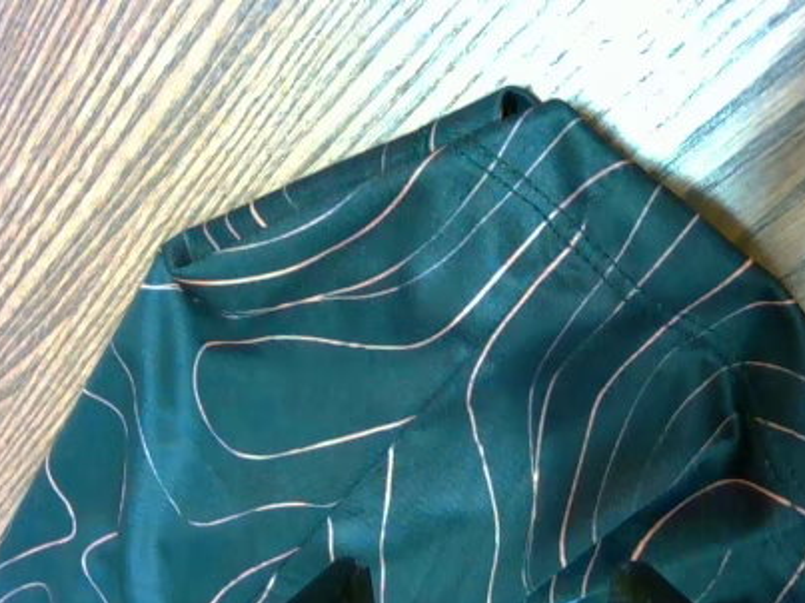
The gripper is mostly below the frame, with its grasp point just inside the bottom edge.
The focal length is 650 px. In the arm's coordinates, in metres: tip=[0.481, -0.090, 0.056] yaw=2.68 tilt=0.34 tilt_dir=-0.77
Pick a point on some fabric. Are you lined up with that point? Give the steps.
Fabric: at (460, 376)
Where the gripper would land: (565, 440)
Offset right in the picture ≈ -0.025 m
Offset up in the picture ≈ 0.011 m
Picture right, in the arm's axes = (cos(yaw), sin(yaw)) = (cos(2.68), sin(2.68)) = (-0.895, 0.445)
Picture up, in the arm's axes = (-sin(yaw), cos(yaw)) = (-0.445, -0.895)
Move = offset right · picture right + offset up · picture up = -0.025 · (-0.895, 0.445) + 0.011 · (-0.445, -0.895) = (0.017, -0.021) m
New position = tip + move = (0.481, -0.090) + (0.017, -0.021) = (0.498, -0.111) m
Length of the move = √(0.017² + (-0.021)²) = 0.027 m
Lined up (within 0.02 m)? 0.027 ≥ 0.02, so no
